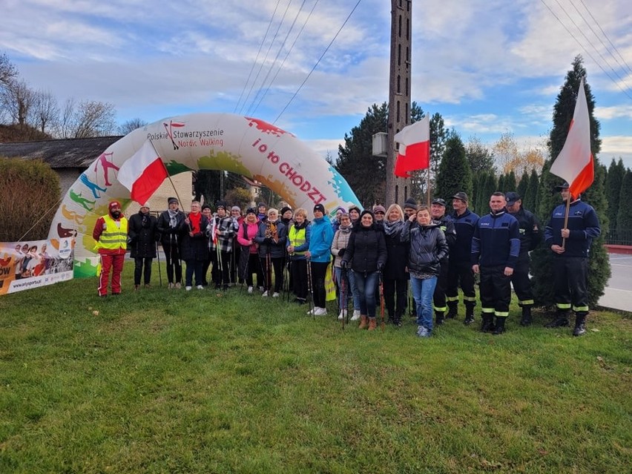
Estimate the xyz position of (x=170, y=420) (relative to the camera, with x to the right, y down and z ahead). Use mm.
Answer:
(-1193, 1500, 3342)

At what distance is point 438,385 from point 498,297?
2.25m

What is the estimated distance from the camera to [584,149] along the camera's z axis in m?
5.58

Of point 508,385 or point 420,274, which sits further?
point 420,274

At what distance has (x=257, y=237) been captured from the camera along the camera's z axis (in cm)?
793

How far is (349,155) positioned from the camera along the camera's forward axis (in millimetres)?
32750

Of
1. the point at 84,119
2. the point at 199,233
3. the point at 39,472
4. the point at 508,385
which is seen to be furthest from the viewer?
the point at 84,119

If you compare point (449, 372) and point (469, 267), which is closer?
point (449, 372)

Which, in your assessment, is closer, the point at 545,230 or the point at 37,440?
the point at 37,440

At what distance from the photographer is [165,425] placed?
10.7 feet

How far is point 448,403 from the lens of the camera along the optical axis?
142 inches

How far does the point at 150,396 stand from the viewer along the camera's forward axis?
3.75 m

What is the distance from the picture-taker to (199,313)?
6535 millimetres

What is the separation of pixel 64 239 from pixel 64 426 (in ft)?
18.1

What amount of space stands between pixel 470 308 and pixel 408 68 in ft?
18.3

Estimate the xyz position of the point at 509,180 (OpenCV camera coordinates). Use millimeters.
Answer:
(12849, -3734, 27047)

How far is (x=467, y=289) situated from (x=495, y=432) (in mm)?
3409

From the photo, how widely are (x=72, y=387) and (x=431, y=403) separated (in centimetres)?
336

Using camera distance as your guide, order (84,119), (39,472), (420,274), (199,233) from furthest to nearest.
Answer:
(84,119) > (199,233) > (420,274) > (39,472)

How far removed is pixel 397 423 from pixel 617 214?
969 inches

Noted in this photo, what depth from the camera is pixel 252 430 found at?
3.19 meters

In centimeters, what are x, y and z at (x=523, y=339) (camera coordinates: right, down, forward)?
(270, 133, 532)

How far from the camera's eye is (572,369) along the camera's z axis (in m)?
4.30
